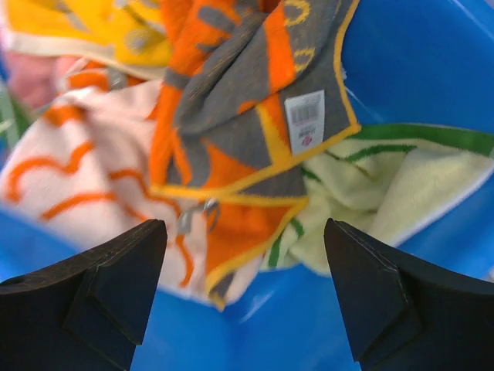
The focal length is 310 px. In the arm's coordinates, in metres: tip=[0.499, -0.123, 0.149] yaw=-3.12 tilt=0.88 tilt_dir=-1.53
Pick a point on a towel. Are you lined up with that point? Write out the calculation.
Towel: at (428, 161)
Spot straight below the gripper: (244, 208)
Gap right in the picture ≈ 0.134 m
Gap up in the picture ≈ 0.036 m
Picture right, in the arm's axes = (cos(yaw), sin(yaw)) = (cos(-3.12), sin(-3.12)) = (-1.000, -0.022)
Picture up, in the arm's axes = (-sin(yaw), cos(yaw)) = (0.022, -1.000)
Move = gap right · picture right + gap up · picture up = 0.134 · (-1.000, -0.022) + 0.036 · (0.022, -1.000) = (-0.133, -0.039) m
New position = tip + move = (0.499, -0.123) + (-0.133, -0.039) = (0.366, -0.162) m
Distance to move = √((-0.133)² + (-0.039)²) = 0.139 m
Lined up (within 0.02 m)? 0.139 ≥ 0.02, so no
